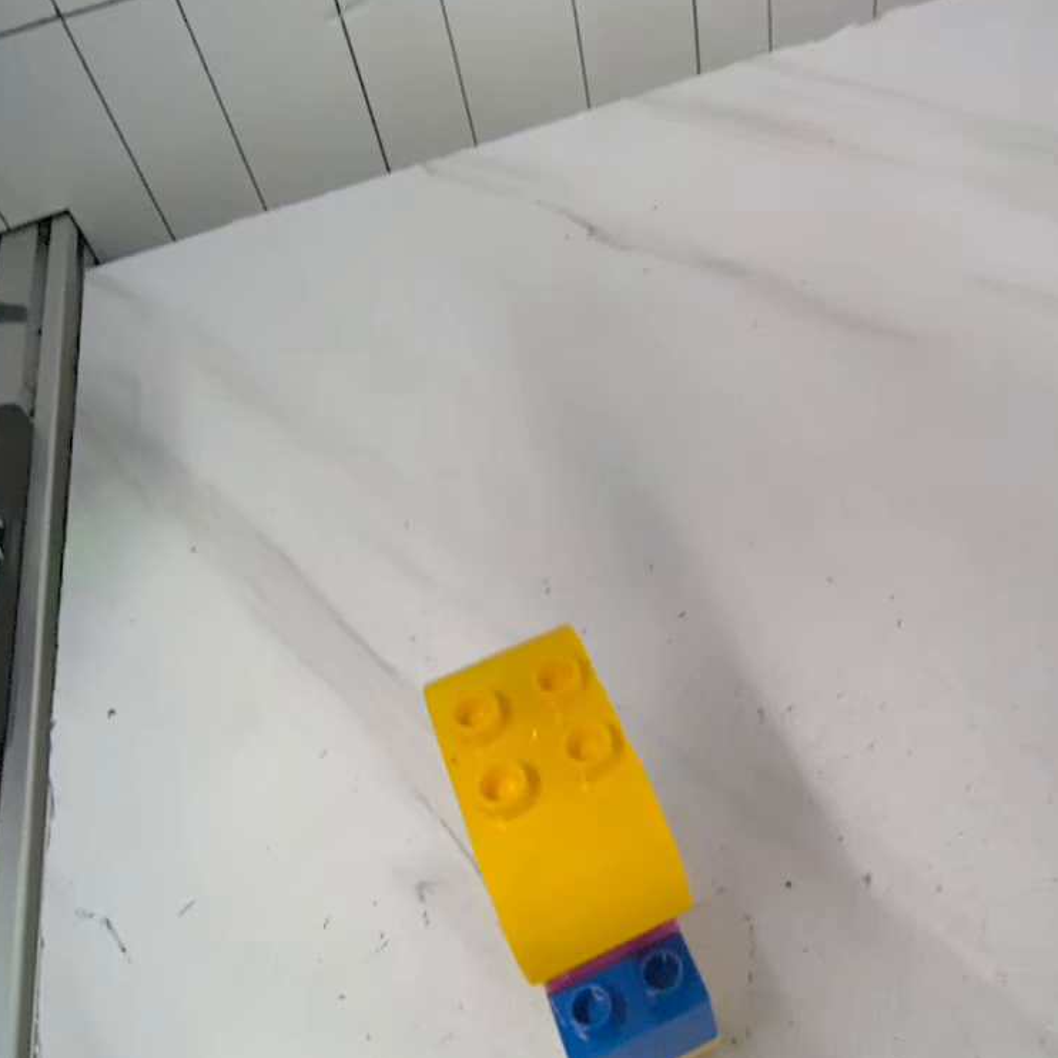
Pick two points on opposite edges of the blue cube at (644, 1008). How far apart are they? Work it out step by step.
Actual size: about 3.1 cm
Opposite edges: (564, 1048), (702, 980)
Size in the image = sqrt((702 - 564)^2 + (1048 - 980)^2) = 154 px
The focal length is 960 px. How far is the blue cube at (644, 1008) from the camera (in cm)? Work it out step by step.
Distance from the camera = focal length * actual size / size in the image = 960 * 3.1 / 154 = 19.3 cm
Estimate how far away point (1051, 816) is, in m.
0.257
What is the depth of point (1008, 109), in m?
0.506
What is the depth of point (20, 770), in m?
0.314
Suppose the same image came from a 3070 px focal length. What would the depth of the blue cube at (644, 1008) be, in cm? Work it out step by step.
Distance from the camera = focal length * actual size / size in the image = 3070 * 3.1 / 154 = 61.8 cm
